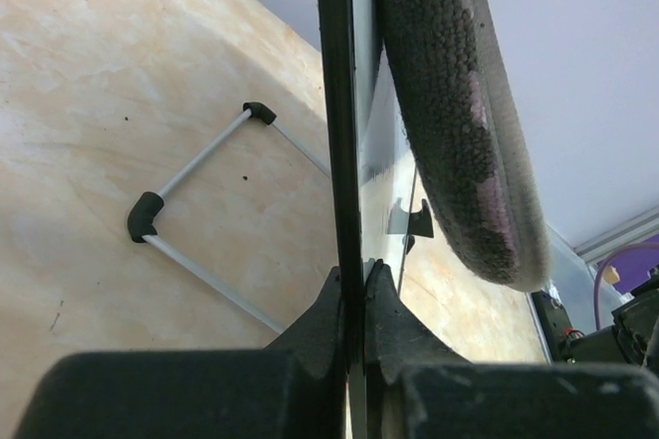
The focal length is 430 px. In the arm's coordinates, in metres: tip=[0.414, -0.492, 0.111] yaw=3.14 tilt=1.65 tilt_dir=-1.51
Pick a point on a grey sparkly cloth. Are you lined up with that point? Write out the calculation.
Grey sparkly cloth: at (440, 42)
Where the gripper would land if lowered vertically: (358, 274)
Gap right in the picture: about -0.038 m (measured in the arm's xy plane; from this camera angle, the point appears right of the landing spot)
Gap up in the picture: about -0.003 m
Picture right, in the arm's axes = (cos(yaw), sin(yaw)) = (cos(3.14), sin(3.14)) = (-1.000, 0.002)
Picture up, in the arm's axes = (-sin(yaw), cos(yaw)) = (-0.002, -1.000)
Move = gap right * picture right + gap up * picture up = -0.038 * (-1.000, 0.002) + (-0.003) * (-0.002, -1.000) = (0.038, 0.003) m
Goal = tip + move = (0.414, -0.492) + (0.038, 0.003) = (0.452, -0.489) m
Distance to move = sqrt(0.038^2 + 0.003^2) = 0.038 m
Lined up (within 0.02 m)? 0.038 >= 0.02, so no
